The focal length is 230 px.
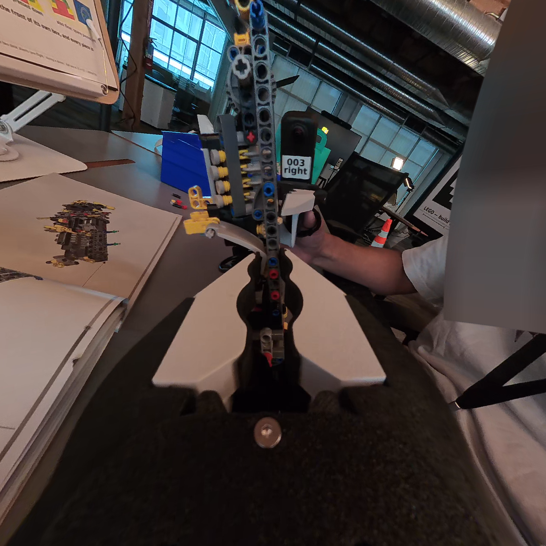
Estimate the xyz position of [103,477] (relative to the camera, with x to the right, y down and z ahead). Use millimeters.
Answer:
(-32, 39, 43)

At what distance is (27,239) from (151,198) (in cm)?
22.9

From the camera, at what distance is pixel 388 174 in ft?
4.164

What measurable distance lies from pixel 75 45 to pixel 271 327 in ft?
1.574

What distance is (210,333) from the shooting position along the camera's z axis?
0.256 feet

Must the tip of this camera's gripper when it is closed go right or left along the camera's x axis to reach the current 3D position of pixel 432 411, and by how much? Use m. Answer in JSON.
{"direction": "right", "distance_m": 0.040}

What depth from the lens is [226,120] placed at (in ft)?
0.364

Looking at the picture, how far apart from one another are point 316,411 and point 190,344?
0.140 ft

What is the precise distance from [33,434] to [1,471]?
1.5 centimetres

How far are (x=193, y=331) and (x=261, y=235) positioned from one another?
0.076 m

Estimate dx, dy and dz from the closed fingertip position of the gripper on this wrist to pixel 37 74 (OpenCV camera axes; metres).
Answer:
(-0.269, -0.213, 0.110)

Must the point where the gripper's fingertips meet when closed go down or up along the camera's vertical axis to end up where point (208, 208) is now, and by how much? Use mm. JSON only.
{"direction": "up", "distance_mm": 22}

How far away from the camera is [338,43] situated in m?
4.386

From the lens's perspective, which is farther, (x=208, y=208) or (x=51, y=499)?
(x=208, y=208)

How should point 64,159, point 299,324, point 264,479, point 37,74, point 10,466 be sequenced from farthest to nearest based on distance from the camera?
1. point 64,159
2. point 37,74
3. point 10,466
4. point 299,324
5. point 264,479

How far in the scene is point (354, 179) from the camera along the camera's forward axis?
55.71 inches

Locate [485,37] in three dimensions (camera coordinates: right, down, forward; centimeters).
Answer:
(235.2, -261.0, 253.5)

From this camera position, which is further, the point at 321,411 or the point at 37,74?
the point at 37,74

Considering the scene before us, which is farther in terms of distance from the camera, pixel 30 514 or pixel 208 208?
pixel 208 208

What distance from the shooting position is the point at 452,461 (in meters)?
0.049

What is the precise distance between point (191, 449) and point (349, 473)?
3.2cm

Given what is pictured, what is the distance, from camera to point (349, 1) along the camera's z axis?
3702 millimetres

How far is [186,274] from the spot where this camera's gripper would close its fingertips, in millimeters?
184

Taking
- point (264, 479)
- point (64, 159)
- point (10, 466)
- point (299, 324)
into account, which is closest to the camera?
point (264, 479)

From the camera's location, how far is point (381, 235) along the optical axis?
84.39 inches

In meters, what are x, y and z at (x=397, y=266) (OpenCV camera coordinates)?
(0.234, -0.013, 0.430)

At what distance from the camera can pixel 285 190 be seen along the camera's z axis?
0.277 metres
